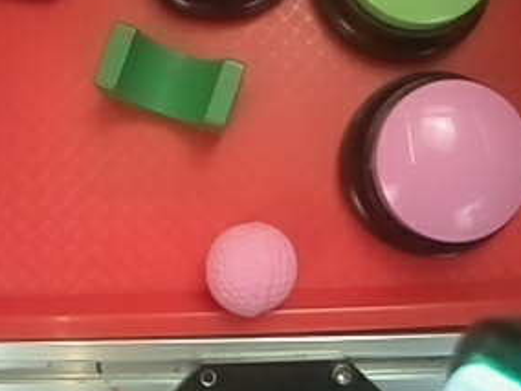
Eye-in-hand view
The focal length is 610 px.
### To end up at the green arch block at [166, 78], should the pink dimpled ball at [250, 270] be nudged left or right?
left

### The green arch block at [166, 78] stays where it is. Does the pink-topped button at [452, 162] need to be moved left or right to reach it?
left

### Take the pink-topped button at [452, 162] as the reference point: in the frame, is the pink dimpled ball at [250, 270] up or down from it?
down

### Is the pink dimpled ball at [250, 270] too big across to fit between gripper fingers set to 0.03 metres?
yes

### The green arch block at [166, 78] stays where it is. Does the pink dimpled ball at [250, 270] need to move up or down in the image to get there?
up

